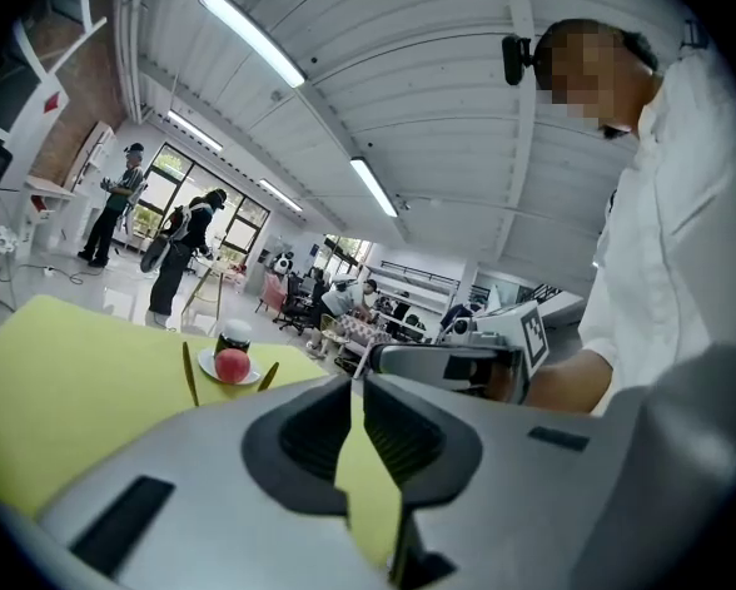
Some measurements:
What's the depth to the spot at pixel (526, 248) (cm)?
~244.3 cm

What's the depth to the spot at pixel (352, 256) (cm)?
~428.7 cm

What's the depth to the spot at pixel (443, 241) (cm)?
~339.2 cm

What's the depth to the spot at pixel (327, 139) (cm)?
~184.5 cm

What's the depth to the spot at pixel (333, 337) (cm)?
~245.6 cm

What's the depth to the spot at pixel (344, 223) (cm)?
~422.7 cm

